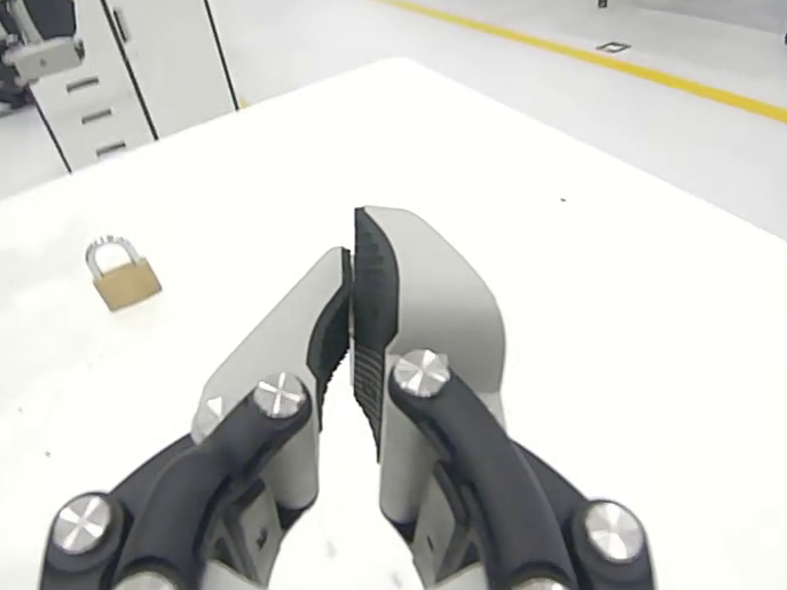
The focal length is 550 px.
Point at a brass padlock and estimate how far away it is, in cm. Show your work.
Position in the image: (128, 282)
Edge pixels: (94, 282), (144, 258)
Apparent size = sqrt((144 - 94)**2 + (282 - 258)**2) = 55 px
Actual size ~ 4.5 cm
Depth = focal length * actual size / apparent size = 550 * 4.5 / 55 = 45.0 cm
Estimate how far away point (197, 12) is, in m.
2.047
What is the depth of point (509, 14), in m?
2.897
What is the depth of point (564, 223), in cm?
40.5
